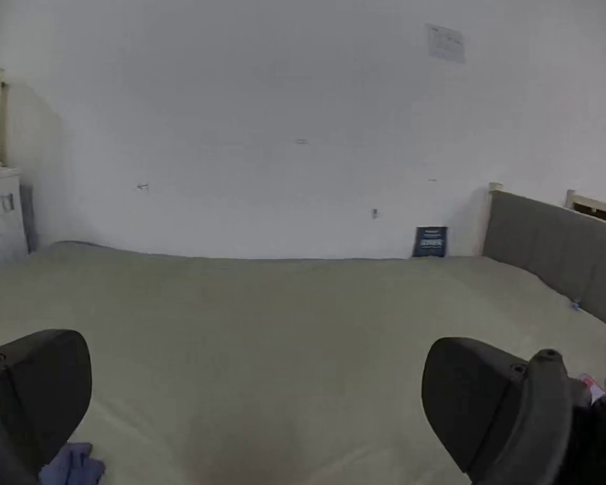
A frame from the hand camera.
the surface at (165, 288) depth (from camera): 84 cm
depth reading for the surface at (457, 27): 104 cm
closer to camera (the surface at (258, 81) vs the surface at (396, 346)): the surface at (396, 346)
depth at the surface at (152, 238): 115 cm
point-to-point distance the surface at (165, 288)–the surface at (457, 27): 164 cm
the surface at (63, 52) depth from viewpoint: 82 cm
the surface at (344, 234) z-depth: 126 cm
